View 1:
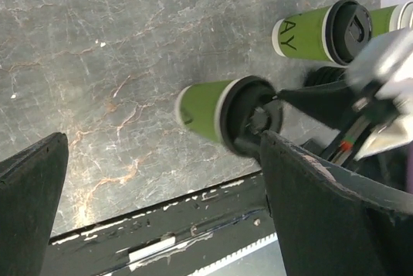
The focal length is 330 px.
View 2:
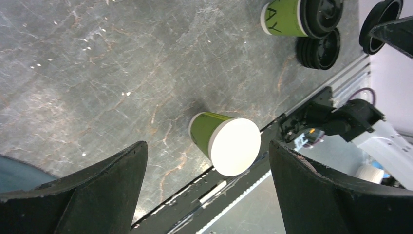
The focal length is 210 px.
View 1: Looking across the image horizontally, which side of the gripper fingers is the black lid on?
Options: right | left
right

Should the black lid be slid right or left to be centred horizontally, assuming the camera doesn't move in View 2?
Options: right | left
left

